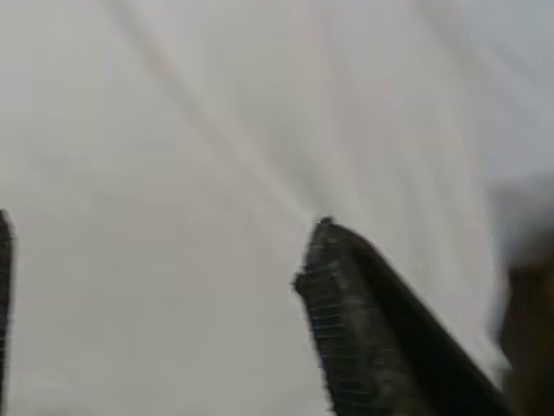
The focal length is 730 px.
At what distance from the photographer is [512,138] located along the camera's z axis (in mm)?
453

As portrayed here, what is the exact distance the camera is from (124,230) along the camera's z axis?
1.132ft

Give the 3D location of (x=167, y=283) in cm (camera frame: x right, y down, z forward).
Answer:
(-5.2, 3.6, 34.4)

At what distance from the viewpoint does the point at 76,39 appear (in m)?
0.343

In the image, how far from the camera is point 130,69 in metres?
0.349

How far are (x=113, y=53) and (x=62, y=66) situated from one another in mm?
25

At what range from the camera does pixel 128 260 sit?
0.344 metres

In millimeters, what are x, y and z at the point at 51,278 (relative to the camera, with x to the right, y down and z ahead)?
(-108, 33, 338)

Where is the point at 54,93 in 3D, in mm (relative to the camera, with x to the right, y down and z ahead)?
(-105, -55, 341)

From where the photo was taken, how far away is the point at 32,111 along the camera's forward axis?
33.8cm

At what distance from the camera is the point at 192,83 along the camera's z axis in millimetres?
353

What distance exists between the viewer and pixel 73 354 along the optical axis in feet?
1.101

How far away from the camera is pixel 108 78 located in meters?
0.347
